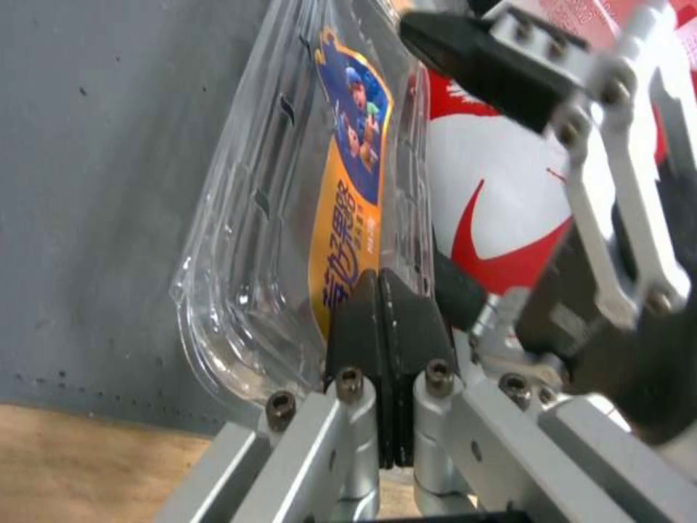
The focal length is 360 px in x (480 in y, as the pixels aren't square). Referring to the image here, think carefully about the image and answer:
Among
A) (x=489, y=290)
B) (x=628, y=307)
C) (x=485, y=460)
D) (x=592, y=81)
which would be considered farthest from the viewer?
(x=489, y=290)

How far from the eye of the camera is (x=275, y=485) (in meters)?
0.067

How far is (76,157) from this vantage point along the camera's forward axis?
0.093 metres

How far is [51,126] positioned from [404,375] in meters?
0.107

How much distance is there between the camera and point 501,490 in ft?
0.248

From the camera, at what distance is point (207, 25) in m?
0.148

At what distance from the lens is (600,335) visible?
171mm

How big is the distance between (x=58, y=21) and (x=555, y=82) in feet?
0.502

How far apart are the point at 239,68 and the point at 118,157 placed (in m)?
0.073

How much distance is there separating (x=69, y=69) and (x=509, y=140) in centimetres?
28.9

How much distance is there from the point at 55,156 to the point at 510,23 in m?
0.146

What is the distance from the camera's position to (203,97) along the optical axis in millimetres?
135

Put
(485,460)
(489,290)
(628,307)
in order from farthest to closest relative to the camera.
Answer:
(489,290), (628,307), (485,460)

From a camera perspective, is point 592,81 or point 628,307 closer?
point 592,81

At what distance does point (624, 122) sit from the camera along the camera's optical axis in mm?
109

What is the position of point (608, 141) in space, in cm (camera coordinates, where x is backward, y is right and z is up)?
(-11.4, 8.7, 3.2)

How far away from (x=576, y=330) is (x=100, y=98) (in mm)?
217

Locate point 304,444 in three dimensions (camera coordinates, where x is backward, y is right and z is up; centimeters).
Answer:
(-7.6, -0.9, -2.9)

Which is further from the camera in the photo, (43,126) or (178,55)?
(178,55)

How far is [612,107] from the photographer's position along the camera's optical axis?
0.360 feet

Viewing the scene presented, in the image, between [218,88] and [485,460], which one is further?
[218,88]

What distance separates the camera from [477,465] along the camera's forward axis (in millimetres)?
83

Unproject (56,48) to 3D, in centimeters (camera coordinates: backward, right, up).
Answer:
(-9.5, -7.9, 4.6)
